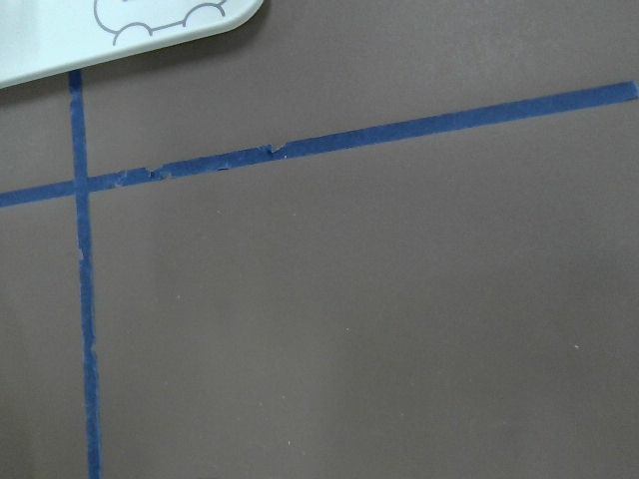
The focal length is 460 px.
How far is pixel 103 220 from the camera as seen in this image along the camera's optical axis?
295 millimetres

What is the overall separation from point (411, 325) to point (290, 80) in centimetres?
15.9

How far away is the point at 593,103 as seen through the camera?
0.238 metres

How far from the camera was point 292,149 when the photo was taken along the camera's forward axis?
10.70 inches

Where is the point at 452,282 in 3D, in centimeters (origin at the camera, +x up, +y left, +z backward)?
(-2.4, -7.0, -24.6)

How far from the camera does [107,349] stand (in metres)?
0.287

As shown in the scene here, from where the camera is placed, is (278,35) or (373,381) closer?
(373,381)

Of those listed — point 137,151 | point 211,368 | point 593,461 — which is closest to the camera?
point 593,461

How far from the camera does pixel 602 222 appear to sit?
0.765 ft

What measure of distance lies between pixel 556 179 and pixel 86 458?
0.318 meters

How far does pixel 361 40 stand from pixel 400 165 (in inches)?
3.06

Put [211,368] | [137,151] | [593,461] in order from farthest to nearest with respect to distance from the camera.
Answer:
[137,151] → [211,368] → [593,461]

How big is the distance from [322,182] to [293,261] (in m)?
0.049

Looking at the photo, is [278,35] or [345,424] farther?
[278,35]

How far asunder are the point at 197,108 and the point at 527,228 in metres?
0.205

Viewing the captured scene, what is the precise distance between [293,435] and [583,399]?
0.152 meters

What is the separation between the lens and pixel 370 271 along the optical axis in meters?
0.256

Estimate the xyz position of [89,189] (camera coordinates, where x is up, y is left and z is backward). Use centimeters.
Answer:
(3.2, 15.0, -29.9)

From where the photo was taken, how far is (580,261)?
0.768 feet

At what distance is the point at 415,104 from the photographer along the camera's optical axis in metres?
0.258

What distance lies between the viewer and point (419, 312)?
0.249 meters

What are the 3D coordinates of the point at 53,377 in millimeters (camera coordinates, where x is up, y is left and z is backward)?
(-89, 170, -294)
